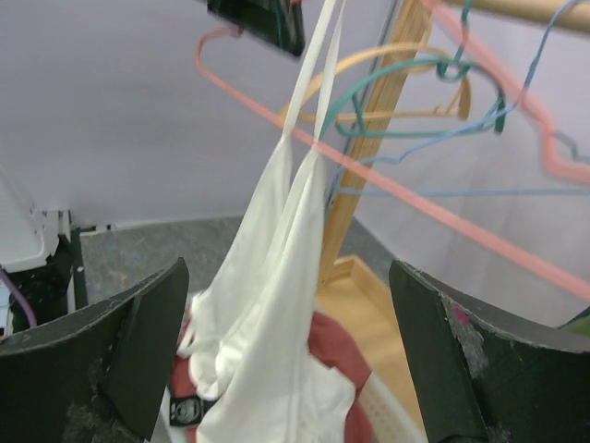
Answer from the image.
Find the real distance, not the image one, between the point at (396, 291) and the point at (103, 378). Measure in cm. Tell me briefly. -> approx 10.4cm
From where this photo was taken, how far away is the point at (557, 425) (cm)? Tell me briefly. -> It's 6.1cm away.
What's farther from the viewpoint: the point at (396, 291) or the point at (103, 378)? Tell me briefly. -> I think the point at (396, 291).
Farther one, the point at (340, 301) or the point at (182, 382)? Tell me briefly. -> The point at (340, 301).
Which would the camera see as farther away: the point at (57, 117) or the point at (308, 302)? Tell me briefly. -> The point at (57, 117), it's more distant.
